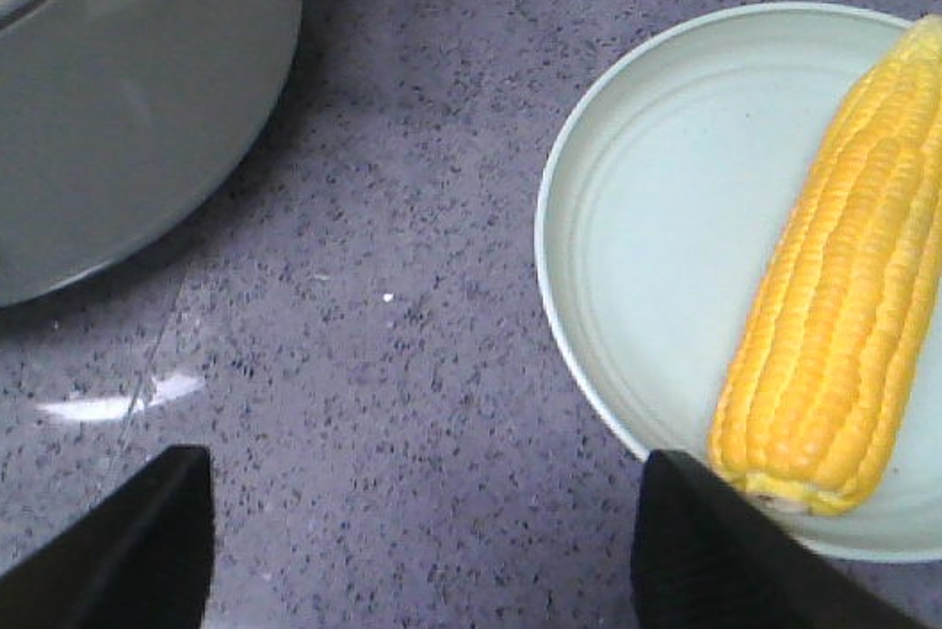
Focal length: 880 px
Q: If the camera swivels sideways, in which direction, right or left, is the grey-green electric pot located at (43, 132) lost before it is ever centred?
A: Right.
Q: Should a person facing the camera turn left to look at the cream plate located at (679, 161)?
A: Yes.
